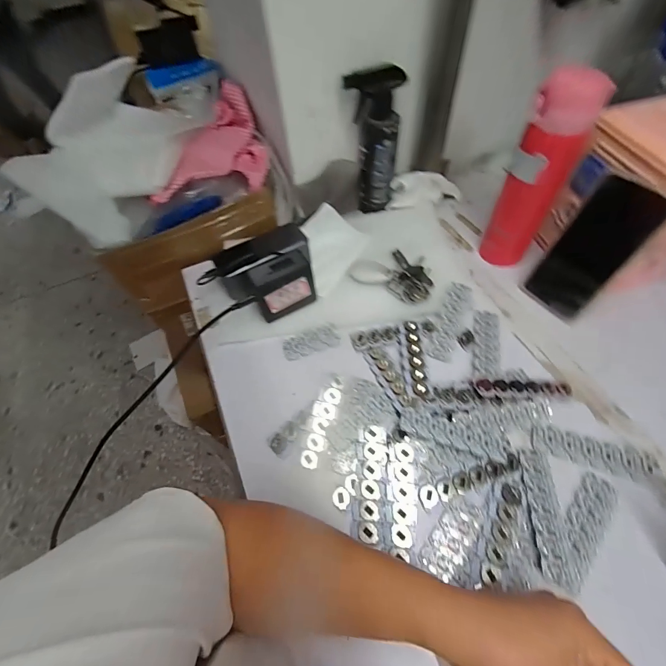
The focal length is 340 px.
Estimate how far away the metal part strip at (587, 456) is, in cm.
34.6
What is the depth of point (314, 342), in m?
0.430
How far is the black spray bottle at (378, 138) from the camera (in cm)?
50.2
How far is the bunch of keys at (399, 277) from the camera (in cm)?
47.6
